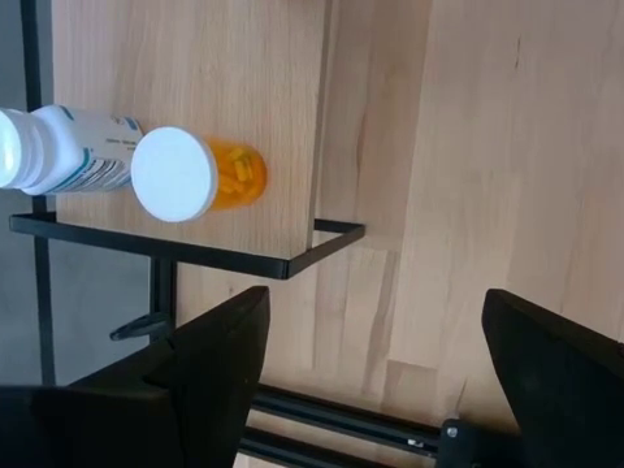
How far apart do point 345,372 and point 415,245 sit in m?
0.150

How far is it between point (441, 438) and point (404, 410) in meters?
0.044

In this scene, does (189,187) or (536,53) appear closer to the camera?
(189,187)

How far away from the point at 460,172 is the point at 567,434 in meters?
0.321

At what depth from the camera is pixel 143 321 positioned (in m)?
0.478

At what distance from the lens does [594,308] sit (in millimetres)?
341

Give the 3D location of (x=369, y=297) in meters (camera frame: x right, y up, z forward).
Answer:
(0.057, -0.061, 0.407)

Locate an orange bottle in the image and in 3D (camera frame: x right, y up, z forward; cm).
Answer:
(195,176), at (-5.5, 2.8, 20.5)

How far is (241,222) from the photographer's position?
0.273 m

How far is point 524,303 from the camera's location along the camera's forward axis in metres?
0.094

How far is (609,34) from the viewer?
0.317m

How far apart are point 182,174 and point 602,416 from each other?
0.619 feet

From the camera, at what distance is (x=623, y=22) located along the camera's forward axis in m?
0.313

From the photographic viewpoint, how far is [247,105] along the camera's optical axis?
262 millimetres

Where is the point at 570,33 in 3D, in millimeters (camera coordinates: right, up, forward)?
(209, 163, 326)

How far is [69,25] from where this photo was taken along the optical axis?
29.8cm

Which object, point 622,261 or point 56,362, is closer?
point 622,261

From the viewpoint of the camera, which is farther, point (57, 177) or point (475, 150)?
point (475, 150)
